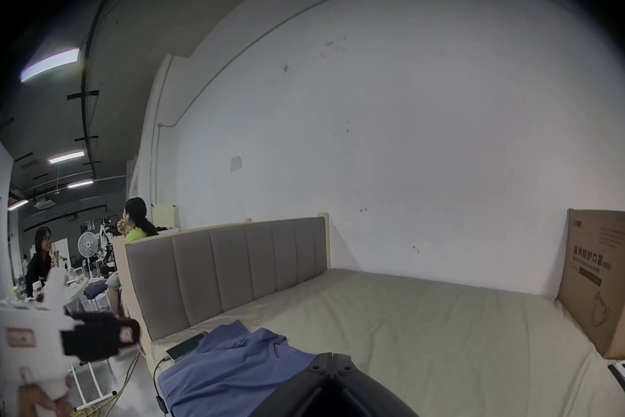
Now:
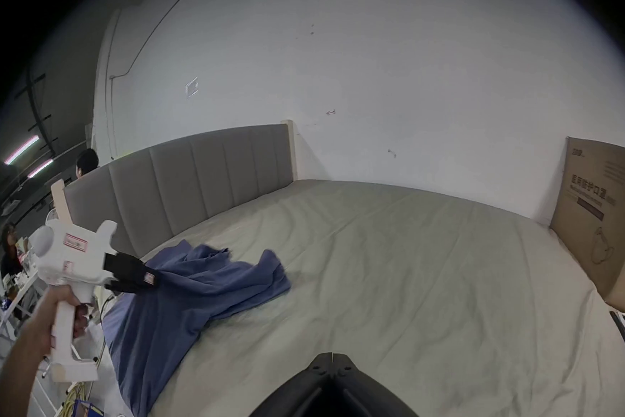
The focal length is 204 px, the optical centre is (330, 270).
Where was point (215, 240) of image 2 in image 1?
[268, 326]
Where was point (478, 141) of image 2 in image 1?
[490, 233]
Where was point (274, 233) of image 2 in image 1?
[321, 328]
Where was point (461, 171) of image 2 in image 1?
[476, 261]
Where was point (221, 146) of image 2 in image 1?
[270, 236]
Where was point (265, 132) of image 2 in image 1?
[306, 225]
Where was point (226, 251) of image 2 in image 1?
[285, 339]
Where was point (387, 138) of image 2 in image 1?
[412, 235]
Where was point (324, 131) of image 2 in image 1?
[356, 226]
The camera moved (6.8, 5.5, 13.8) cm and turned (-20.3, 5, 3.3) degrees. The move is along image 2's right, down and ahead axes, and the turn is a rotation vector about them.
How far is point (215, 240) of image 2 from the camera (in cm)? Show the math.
Same point in image 1: (268, 326)
Lens distortion: too large to triangulate
Estimated depth ≈ 53.4 cm
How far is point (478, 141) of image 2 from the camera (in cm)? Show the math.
Same point in image 1: (490, 233)
Lens distortion: too large to triangulate
Estimated depth ≈ 64.9 cm
